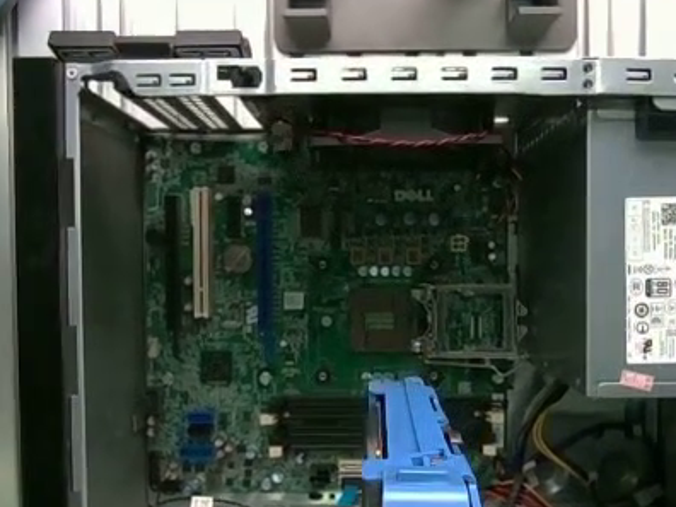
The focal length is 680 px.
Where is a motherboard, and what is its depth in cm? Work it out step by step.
Pixel: (316, 268)
Endpoints: (147, 316), (516, 316)
Span in pixels = 516 - 147 = 369 px
Actual span: about 24.4 cm
Distance = focal length * actual span / span in pixels = 680 * 24.4 / 369 = 45.0 cm
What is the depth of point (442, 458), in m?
0.17
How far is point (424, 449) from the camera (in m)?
0.18
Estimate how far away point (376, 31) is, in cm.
46.0
